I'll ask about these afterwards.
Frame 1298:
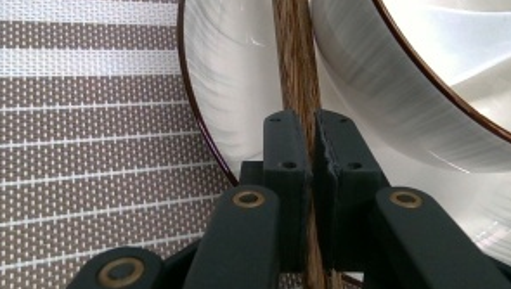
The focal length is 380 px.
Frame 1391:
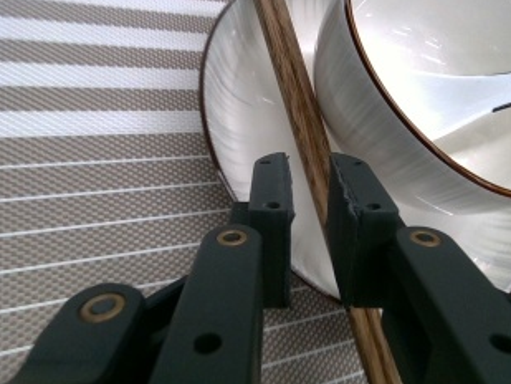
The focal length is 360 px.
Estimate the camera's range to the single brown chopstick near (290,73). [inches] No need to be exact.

The range from the camera to the single brown chopstick near (290,73) is 5 inches.

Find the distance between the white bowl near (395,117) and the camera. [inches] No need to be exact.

From the viewpoint of this photo, the white bowl near (395,117) is 4 inches away.

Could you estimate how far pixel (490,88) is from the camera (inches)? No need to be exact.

From where the picture was taken, pixel (490,88) is about 6 inches away.

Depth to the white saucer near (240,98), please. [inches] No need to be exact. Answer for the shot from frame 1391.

The depth of the white saucer near (240,98) is 6 inches.

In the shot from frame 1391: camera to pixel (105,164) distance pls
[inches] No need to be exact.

The z-distance from the camera to pixel (105,164) is 6 inches.

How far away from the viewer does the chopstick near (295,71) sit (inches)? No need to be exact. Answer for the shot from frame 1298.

The distance from the camera to the chopstick near (295,71) is 5 inches.

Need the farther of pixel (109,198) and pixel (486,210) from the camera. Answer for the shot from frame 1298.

Of pixel (109,198) and pixel (486,210), the camera is farther from pixel (486,210).

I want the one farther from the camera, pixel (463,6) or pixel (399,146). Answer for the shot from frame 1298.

Of pixel (463,6) and pixel (399,146), the one farther from the camera is pixel (463,6).

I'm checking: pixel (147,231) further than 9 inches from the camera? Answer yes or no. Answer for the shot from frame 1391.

no

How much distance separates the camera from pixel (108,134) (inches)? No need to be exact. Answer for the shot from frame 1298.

The scene depth at pixel (108,134) is 5 inches.

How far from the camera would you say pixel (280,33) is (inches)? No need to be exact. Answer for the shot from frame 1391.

The image puts pixel (280,33) at a depth of 6 inches.

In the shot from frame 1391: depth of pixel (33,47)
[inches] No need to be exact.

The range from the camera to pixel (33,47) is 6 inches.

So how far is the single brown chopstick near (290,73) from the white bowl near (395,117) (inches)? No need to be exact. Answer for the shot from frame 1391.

The estimated distance from the white bowl near (395,117) to the single brown chopstick near (290,73) is 2 inches.

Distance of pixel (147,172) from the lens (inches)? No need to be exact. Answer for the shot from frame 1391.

The estimated depth of pixel (147,172) from the camera is 6 inches.

